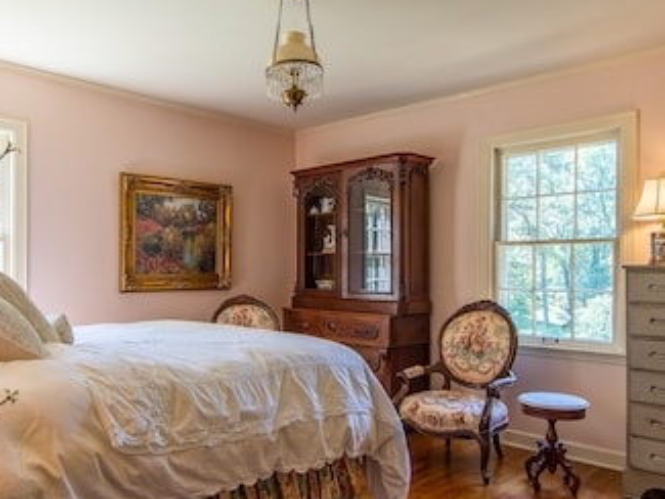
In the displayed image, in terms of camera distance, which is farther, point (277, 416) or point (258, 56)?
point (258, 56)

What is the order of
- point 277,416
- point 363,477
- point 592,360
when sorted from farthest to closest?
point 592,360
point 363,477
point 277,416

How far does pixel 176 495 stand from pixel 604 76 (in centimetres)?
358

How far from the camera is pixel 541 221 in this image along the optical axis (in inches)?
165

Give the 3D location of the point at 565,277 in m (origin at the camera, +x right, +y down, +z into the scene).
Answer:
(1.52, 0.19, 4.06)

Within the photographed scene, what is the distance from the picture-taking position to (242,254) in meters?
5.03

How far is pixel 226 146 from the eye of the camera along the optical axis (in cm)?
491

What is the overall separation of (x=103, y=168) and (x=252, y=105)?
1.26 metres

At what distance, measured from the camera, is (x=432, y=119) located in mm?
4684

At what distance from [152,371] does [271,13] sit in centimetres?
198

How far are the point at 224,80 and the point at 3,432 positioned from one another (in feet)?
10.1

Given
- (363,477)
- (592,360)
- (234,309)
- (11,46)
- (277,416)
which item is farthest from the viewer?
(234,309)

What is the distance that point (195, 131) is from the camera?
4677 millimetres

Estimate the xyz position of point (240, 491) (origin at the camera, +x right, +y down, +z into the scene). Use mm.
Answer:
(-330, 853, 2026)

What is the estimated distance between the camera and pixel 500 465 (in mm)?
3800

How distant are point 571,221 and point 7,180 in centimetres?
365

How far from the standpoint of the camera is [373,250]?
4.60 metres

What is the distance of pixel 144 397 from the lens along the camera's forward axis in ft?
5.50

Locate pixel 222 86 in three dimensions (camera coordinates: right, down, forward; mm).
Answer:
(-789, -1133, 4108)

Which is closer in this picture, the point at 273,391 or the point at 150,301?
the point at 273,391

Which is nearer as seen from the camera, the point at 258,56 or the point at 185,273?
the point at 258,56

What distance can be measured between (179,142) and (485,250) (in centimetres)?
246

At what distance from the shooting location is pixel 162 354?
198 centimetres
